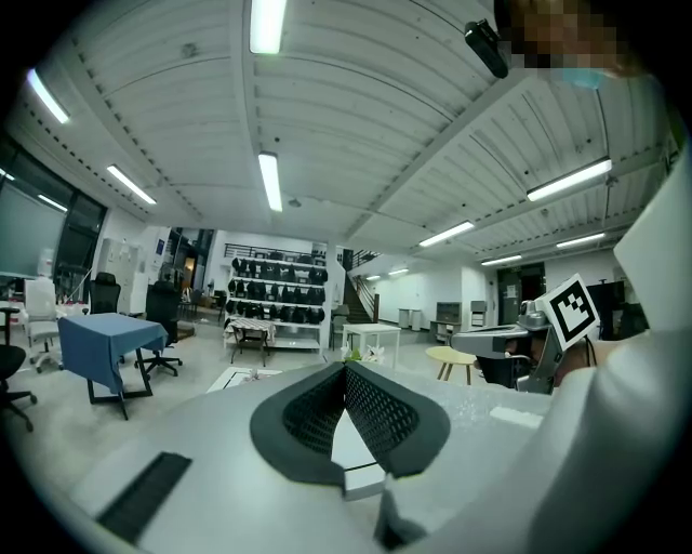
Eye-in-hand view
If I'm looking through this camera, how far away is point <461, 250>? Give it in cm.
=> About 434.8 centimetres
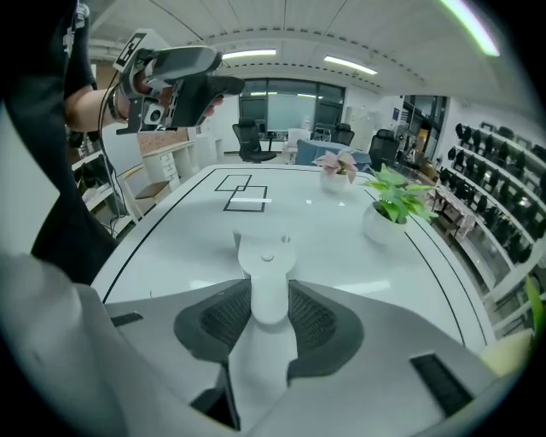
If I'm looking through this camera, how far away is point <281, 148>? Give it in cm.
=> About 419.1 centimetres
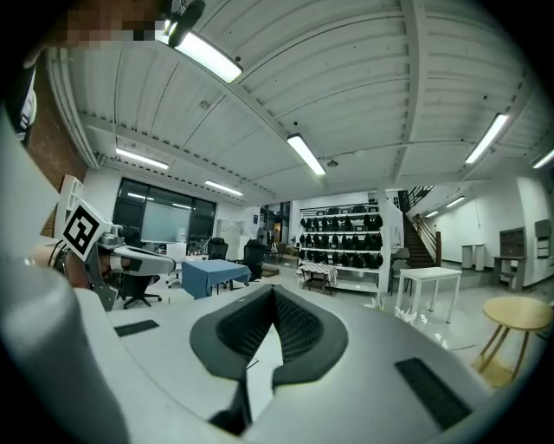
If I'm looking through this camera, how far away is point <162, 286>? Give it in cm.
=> About 208.1 centimetres
